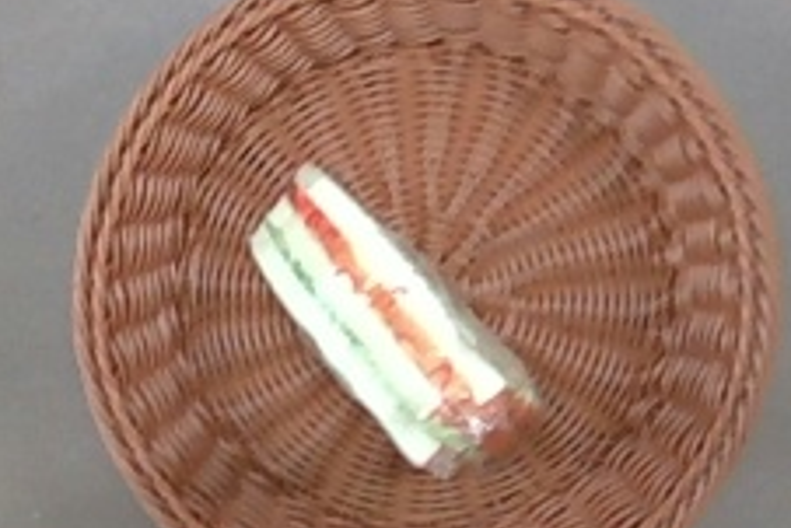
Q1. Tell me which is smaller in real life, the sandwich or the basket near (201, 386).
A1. the sandwich

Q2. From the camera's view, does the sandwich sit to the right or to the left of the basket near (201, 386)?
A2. right

